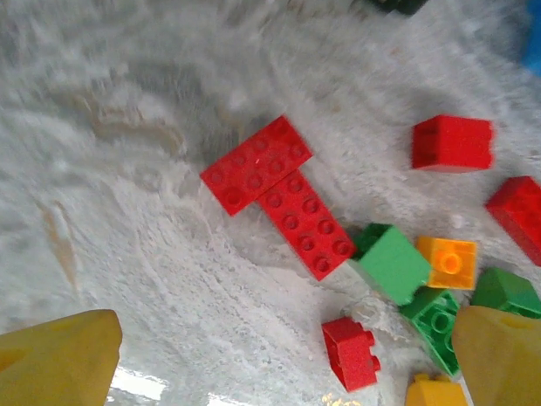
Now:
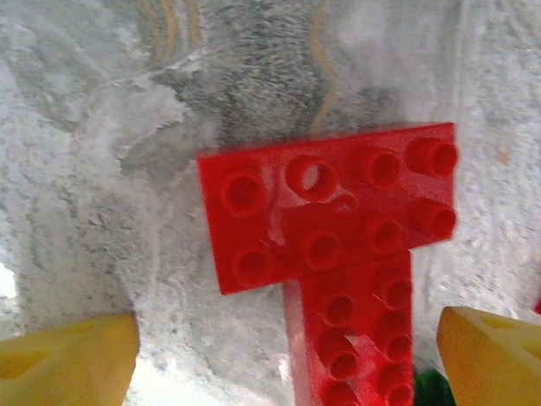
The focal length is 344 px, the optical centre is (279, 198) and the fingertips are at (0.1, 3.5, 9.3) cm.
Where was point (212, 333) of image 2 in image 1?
[245, 246]
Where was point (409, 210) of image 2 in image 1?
[285, 153]
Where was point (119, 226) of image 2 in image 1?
[188, 218]
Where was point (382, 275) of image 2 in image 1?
[290, 182]
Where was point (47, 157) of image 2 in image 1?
[154, 204]
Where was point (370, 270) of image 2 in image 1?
[284, 182]
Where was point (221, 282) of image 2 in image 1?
[227, 212]
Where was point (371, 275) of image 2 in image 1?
[286, 184]
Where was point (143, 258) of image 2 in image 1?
[202, 226]
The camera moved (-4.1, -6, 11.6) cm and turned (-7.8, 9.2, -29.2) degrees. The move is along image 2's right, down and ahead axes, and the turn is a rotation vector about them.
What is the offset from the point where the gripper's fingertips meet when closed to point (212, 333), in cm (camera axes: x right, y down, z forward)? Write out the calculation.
Same point in image 1: (245, 246)
Lens distortion: small
With the camera's turn undone = (245, 246) rotated by (7.8, -9.2, 29.2) degrees = (182, 164)
Shift in y = 164 - 333 = -169 px
Pixels from centre = 164 - 198 = -34 px
Depth = (focal length * move down - pixels from centre * move ahead) / shift = (344 * (-6) - (-34) * 11.6) / (-169) = (-2064 - (-394.4)) / (-169) = -1669.6 / (-169) = 9.9 cm
Right of the camera = (x - centre x) * depth / focal length = (212 - 279) * 9.9 / 344 = -1.9 cm
Down from the camera = (y - centre y) * depth / focal length = (333 - 198) * 9.9 / 344 = 3.9 cm
Offset = (right, down, depth) - fingertips = (-1.9, 3.9, 9.9) - (0.1, 3.5, 9.3) = (-2.0, 0.4, 0.6) cm
Between the fingers? maybe
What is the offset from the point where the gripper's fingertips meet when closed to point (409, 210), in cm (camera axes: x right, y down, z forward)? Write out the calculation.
Same point in image 1: (285, 153)
Lens distortion: small
With the camera's turn undone = (285, 153) rotated by (7.8, -9.2, 29.2) degrees = (265, 101)
Shift in x = 265 - 409 = -144 px
Pixels from centre = 265 - 279 = -14 px
Depth = (focal length * move right - pixels from centre * move ahead) / shift = (344 * (-4.1) - (-14) * 11.6) / (-144) = (-1410.4 - (-162.4)) / (-144) = -1248 / (-144) = 8.7 cm
Right of the camera = (x - centre x) * depth / focal length = (409 - 279) * 8.7 / 344 = 3.3 cm
Down from the camera = (y - centre y) * depth / focal length = (210 - 198) * 8.7 / 344 = 0.3 cm
Offset = (right, down, depth) - fingertips = (3.3, 0.3, 8.7) - (0.1, 3.5, 9.3) = (3.2, -3.2, -0.6) cm
Between the fingers? no
